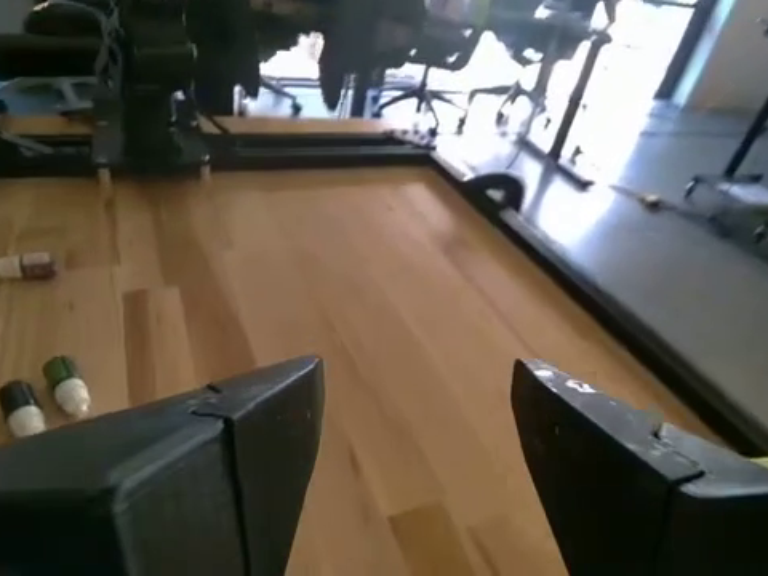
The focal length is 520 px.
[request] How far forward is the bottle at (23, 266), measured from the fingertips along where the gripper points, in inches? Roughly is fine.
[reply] 12 inches
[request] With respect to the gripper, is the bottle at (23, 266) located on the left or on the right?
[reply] left
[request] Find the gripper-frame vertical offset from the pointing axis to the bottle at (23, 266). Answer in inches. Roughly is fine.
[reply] 3 inches down
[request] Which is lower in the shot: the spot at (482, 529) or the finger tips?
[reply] the spot at (482, 529)
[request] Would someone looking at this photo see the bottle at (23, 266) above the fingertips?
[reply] yes
